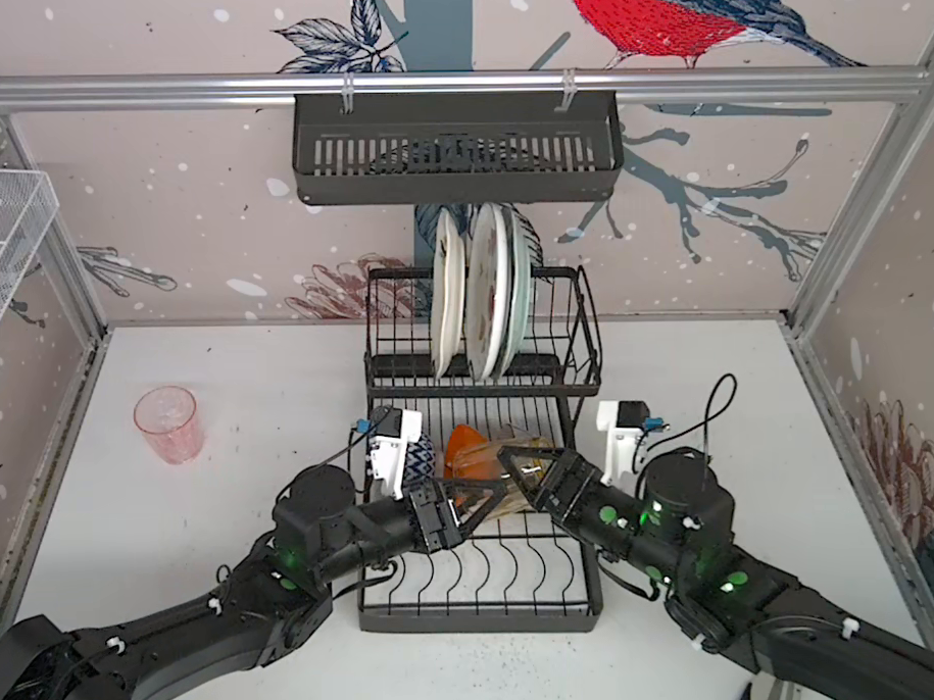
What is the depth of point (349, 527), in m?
0.64
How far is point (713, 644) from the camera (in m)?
0.60
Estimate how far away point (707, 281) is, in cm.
122.1
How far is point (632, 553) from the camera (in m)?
0.67
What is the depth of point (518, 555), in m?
0.94
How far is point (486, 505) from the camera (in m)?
0.72
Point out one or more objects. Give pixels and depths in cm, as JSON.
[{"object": "pink plastic cup", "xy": [173, 416], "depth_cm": 103.1}, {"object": "cream white plate", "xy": [448, 260], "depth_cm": 76.2}, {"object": "mint green plate", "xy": [506, 248], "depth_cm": 76.7}]
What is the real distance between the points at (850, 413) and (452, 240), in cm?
76.3
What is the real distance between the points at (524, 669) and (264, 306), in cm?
71.6
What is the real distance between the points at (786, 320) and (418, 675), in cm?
86.6
